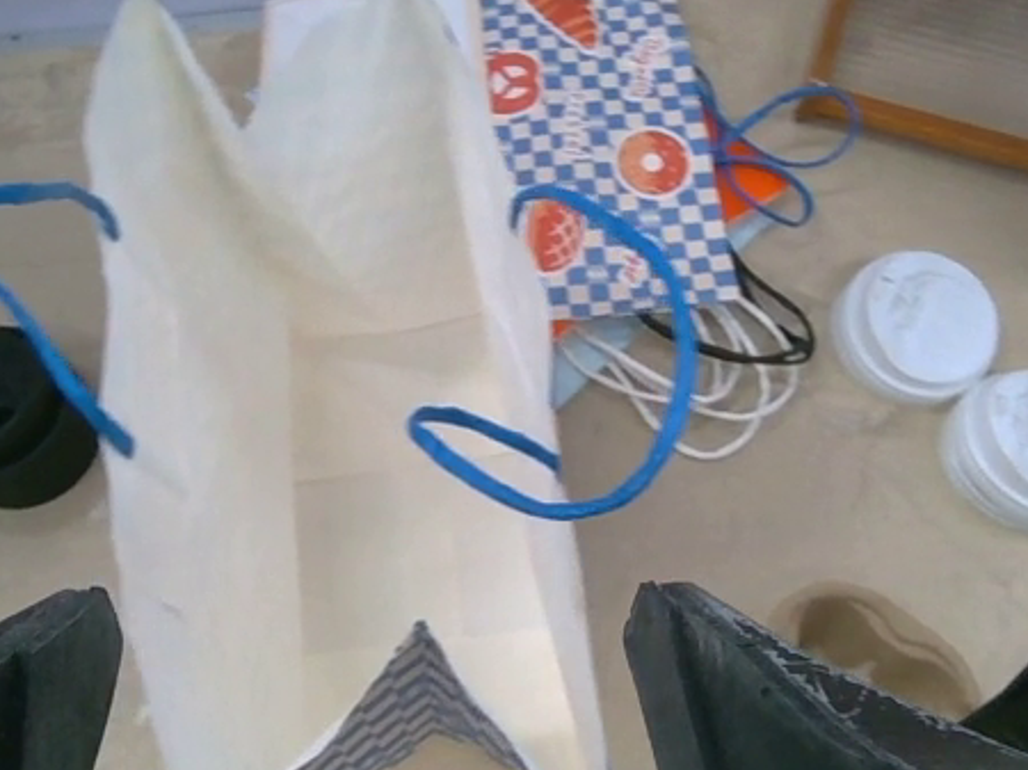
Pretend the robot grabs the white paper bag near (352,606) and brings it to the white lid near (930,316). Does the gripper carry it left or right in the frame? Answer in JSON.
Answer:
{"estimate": "right"}
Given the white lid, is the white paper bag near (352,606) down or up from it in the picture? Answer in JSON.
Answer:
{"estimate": "down"}
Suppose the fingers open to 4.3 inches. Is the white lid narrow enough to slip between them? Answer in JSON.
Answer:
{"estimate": true}
